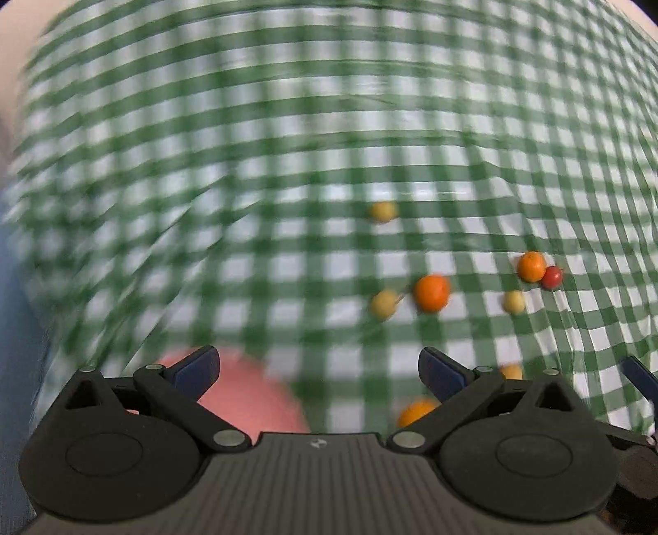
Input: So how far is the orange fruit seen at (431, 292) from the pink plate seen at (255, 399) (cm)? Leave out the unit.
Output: 20.4
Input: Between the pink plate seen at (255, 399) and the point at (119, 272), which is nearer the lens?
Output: pink plate seen at (255, 399)
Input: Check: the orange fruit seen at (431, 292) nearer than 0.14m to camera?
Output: no
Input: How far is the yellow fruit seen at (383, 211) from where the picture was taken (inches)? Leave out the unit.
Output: 14.8
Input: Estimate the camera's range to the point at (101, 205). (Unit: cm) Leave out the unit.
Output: 37.5
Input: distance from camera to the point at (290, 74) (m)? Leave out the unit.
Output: 0.376
